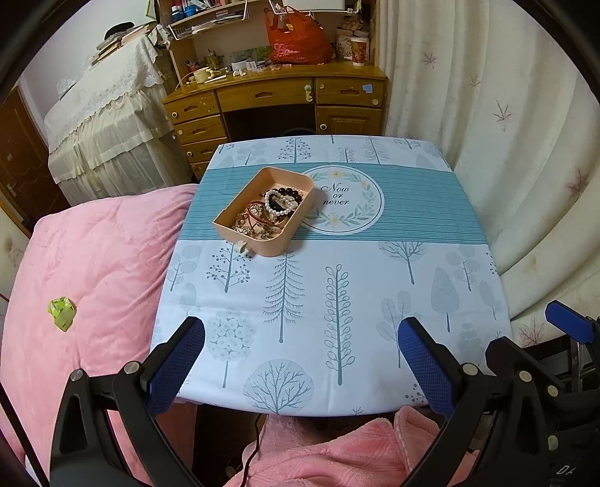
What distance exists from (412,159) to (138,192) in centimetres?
170.5

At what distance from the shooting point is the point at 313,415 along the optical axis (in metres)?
0.26

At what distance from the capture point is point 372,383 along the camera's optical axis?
276mm

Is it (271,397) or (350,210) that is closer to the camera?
(271,397)

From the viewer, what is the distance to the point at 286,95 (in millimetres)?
922

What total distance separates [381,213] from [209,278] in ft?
1.14

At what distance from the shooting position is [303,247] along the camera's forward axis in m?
0.40

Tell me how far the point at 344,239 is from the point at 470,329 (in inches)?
11.00

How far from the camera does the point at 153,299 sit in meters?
0.53

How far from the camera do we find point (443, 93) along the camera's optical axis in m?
0.47

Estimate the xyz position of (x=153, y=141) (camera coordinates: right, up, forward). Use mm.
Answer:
(-853, 664, 1043)

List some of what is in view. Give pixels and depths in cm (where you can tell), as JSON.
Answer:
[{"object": "green scrap", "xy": [62, 312]}, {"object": "peach plastic tray", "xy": [224, 221], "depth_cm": 41.4}, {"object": "white pearl bracelet", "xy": [275, 210]}, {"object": "table", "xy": [337, 299], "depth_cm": 34.8}, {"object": "dark bead bracelet", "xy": [291, 193]}, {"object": "wooden desk", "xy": [277, 100], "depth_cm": 94.7}]

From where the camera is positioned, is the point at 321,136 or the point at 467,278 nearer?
the point at 467,278

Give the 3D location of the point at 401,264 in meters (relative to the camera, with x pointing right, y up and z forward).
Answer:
(0.177, -0.018, 0.368)

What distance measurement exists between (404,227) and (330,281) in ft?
0.60

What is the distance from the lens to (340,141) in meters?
0.57

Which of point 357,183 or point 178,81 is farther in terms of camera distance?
point 178,81

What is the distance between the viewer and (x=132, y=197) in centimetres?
75.9
